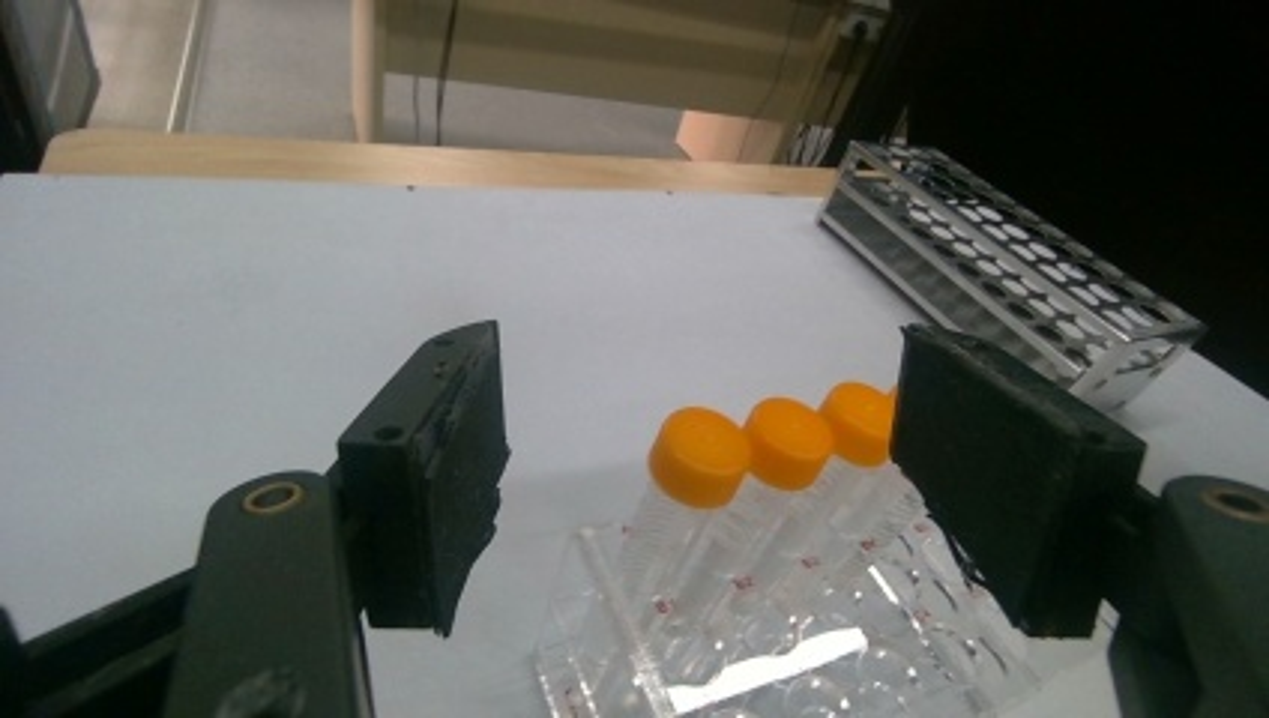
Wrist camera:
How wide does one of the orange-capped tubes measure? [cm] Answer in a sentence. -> The real width of one of the orange-capped tubes is roughly 2.0 cm.
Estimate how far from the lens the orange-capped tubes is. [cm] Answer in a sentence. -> In this image, the depth of the orange-capped tubes is roughly 13.8 cm.
